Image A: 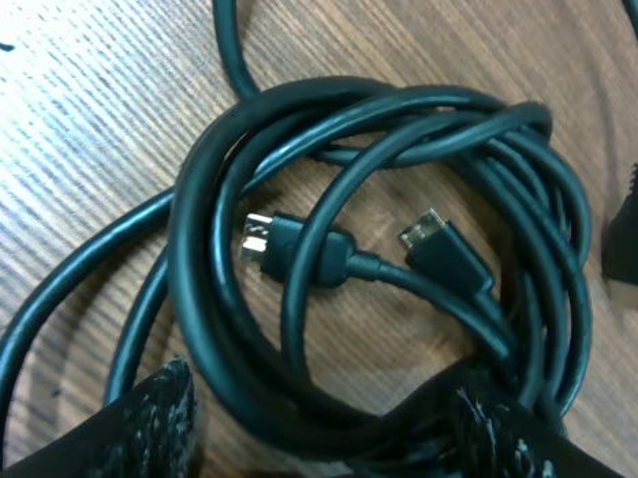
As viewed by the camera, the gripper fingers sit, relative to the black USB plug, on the left.
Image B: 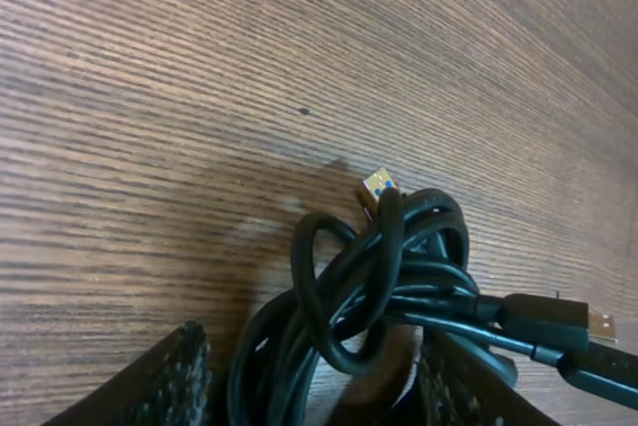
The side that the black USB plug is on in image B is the right.
